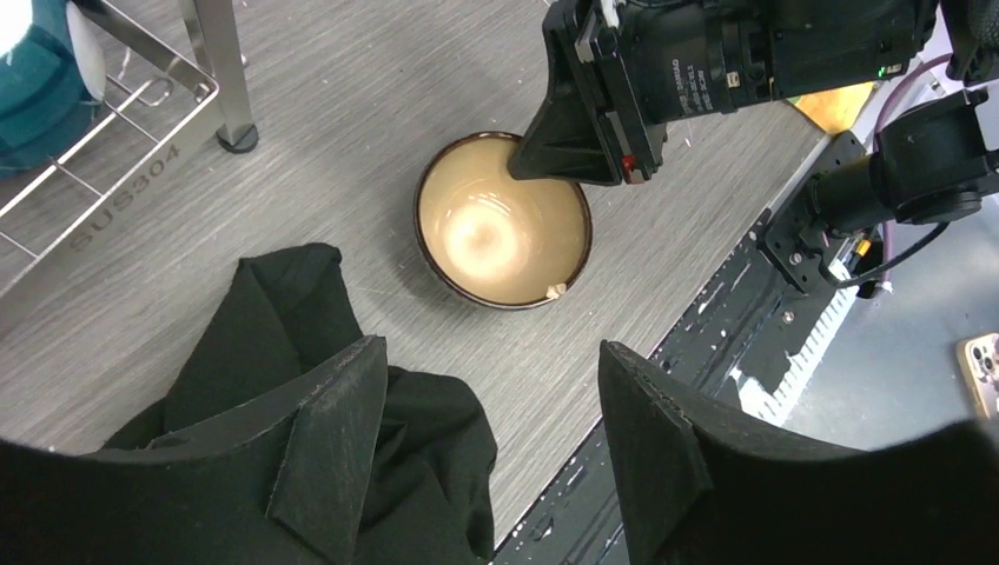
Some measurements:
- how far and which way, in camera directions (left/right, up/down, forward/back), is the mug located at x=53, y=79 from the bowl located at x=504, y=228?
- Left by 19.1 centimeters, up by 4.7 centimeters, back by 14.1 centimeters.
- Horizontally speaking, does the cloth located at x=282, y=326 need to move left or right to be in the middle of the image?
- Right.
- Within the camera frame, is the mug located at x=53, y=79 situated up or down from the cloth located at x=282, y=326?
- Up.
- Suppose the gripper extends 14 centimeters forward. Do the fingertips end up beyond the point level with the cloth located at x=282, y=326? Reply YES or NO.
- YES.
